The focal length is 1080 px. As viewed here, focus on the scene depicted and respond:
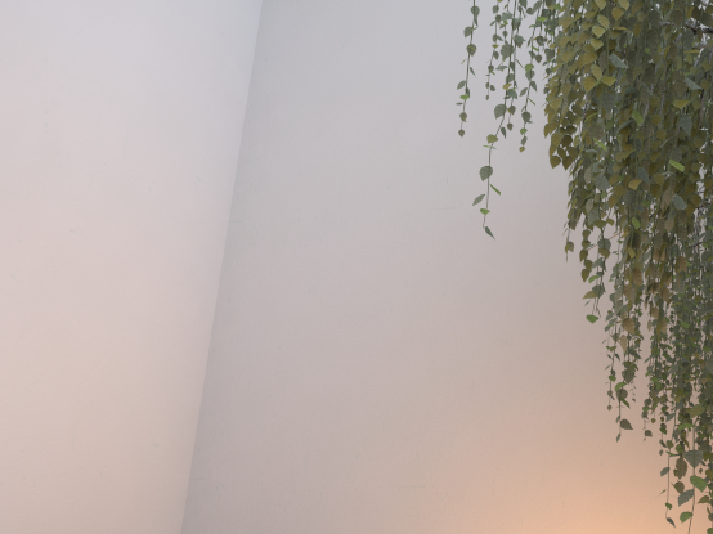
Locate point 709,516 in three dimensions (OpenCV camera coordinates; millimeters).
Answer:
(795, 559, 2305)

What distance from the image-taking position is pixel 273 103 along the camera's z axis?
3927mm

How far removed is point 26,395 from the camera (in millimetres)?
3077

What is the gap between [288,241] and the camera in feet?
12.2

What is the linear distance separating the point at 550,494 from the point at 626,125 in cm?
163

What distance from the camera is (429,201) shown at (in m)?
3.50

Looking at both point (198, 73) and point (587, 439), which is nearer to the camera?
point (587, 439)

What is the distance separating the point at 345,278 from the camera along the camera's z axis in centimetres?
356

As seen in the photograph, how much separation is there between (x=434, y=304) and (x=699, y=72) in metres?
1.77

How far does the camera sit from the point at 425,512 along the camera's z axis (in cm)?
318

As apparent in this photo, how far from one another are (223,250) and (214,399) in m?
0.52

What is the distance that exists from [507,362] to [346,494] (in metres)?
0.64

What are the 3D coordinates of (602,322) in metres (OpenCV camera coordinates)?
(0.71, 0.16, 3.08)

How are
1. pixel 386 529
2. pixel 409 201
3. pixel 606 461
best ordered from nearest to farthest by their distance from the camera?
1. pixel 606 461
2. pixel 386 529
3. pixel 409 201

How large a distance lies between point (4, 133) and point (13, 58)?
203 millimetres

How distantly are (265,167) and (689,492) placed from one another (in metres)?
2.50

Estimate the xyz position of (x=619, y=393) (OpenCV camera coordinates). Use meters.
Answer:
(0.65, 0.31, 2.62)

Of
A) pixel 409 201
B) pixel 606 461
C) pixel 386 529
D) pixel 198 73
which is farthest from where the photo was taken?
pixel 198 73

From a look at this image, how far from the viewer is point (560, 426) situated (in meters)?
3.05

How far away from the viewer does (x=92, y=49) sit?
11.0 feet

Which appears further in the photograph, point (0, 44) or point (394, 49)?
point (394, 49)

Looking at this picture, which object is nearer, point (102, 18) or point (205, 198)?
point (102, 18)

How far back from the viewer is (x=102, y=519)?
3288mm
